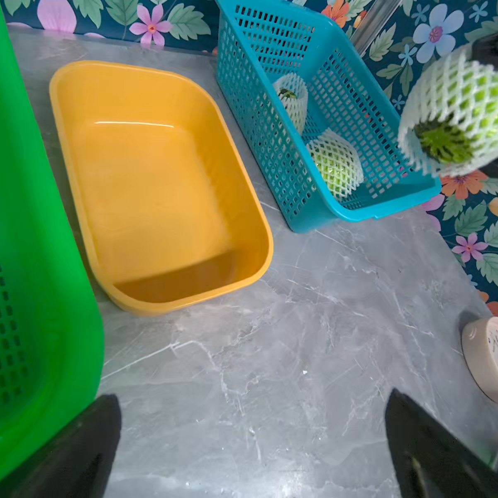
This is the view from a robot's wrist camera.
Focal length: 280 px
Sideways, where's the custard apple seen at (477, 99) compared to the fingertips? Use mm. 146 mm right
Sideways, where's the blue basket seen at (252, 142) compared to the fingertips? Use mm. 8 mm left
Sideways, where's the yellow tub seen at (154, 194) compared to the fingertips? Use mm. 117 mm left
The blue basket seen at (252, 142) — how far ahead of the fingertips along the approach axis? Use mm. 358 mm
